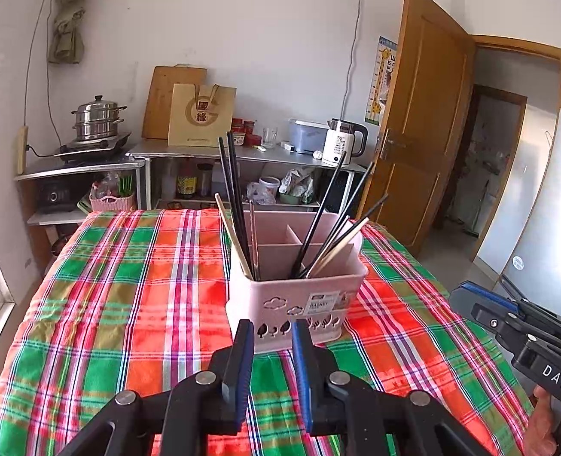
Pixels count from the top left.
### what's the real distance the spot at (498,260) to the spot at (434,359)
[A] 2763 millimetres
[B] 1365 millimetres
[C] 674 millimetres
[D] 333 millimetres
[A]

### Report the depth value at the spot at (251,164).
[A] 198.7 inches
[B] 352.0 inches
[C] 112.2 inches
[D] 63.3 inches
[D]

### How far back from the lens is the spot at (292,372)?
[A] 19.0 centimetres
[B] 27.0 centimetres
[B]

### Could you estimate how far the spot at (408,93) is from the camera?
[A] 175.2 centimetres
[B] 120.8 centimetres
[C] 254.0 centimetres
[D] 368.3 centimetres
[B]

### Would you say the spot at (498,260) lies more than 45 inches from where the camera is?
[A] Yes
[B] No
[A]

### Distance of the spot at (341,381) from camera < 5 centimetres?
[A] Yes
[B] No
[B]

